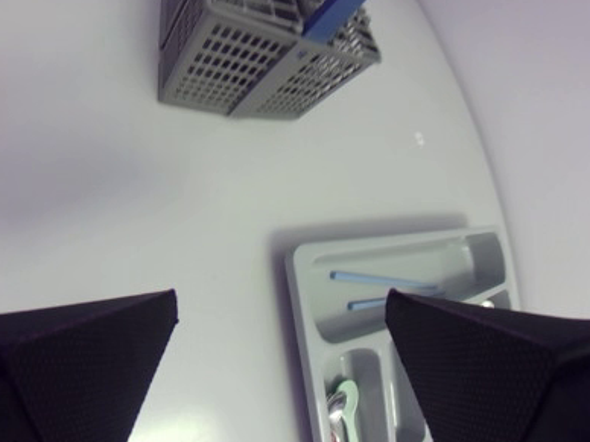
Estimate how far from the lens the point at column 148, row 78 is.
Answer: 0.260 metres.
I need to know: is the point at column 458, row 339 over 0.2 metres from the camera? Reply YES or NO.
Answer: NO.
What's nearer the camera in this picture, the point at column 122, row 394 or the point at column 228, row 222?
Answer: The point at column 122, row 394.
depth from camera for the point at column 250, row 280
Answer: 0.269 metres.
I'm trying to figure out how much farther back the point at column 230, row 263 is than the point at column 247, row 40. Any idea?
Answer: 0.062 metres.
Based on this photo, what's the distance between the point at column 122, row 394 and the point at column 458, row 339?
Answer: 0.078 metres.
